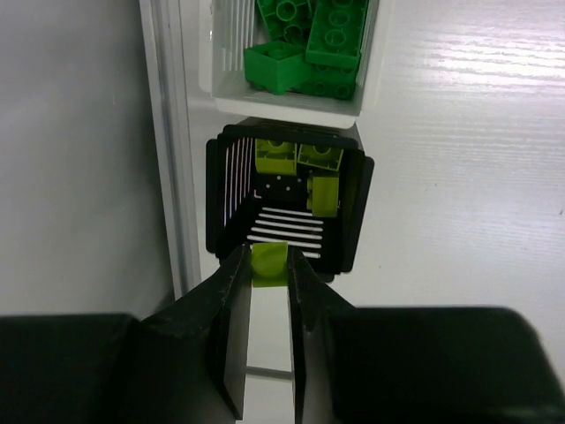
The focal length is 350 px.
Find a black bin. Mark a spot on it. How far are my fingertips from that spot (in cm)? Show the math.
Where the fingertips would meet: pixel (270, 255), depth ~ 14.9 cm
Black bin: pixel (253, 207), depth ~ 28.0 cm
Forward = object depth - fingertip depth = 28.0 - 14.9 = 13.1 cm
Right of the fingertips ~ -1.9 cm
Down from the fingertips ~ -2.3 cm
Straight-line distance = sqrt(forward**2 + right**2 + down**2) = sqrt(13.1**2 + (-1.9)**2 + (-2.3)**2) = 13.4 cm
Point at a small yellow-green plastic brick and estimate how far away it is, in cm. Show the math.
Pixel: (267, 255)
Edges: (269, 243), (269, 286)
Apparent size = 286 - 243 = 43 px
Actual size ~ 1.7 cm
Distance = focal length * actual size / apparent size = 350 * 1.7 / 43 = 13.8 cm
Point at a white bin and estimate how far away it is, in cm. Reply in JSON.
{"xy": [230, 22], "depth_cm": 18.2}
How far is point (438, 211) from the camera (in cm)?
28.3
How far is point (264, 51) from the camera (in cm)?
22.2
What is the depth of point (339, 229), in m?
0.24
